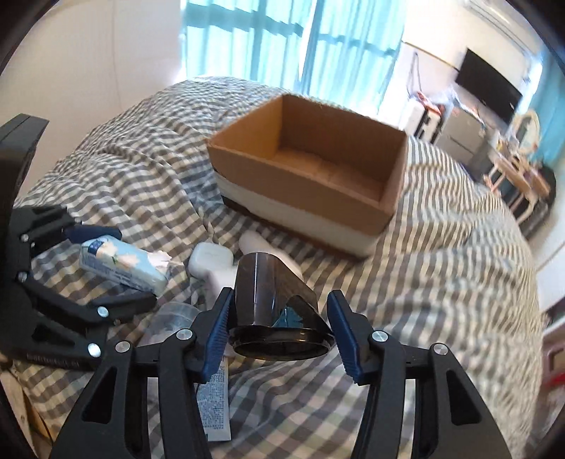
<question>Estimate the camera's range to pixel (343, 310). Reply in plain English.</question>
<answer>About 94 millimetres.</answer>
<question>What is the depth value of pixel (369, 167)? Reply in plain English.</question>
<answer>Estimated at 343 millimetres.</answer>
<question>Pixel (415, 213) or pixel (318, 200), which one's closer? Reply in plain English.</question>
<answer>That's pixel (318, 200).</answer>
